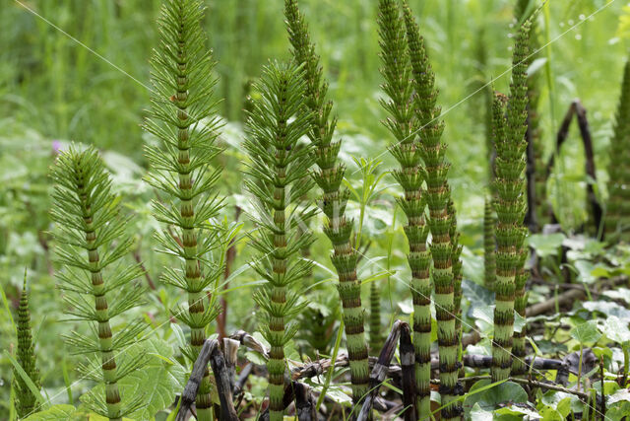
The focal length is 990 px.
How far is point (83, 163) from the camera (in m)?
0.665
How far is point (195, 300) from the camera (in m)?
0.732
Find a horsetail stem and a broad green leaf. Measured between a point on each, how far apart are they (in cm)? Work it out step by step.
Horsetail stem: pixel (510, 204), depth ≈ 74.5 cm
Broad green leaf: pixel (495, 394), depth ≈ 77.9 cm
Difference across the image ≈ 14.9 cm
Depth difference = 77.9 - 74.5 = 3.4 cm
Distance = √(difference across the image² + depth difference²) = √(14.9² + 3.4²) = 15.3 cm
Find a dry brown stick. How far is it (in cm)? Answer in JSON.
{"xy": [526, 382], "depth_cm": 80.3}
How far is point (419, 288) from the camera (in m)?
0.740
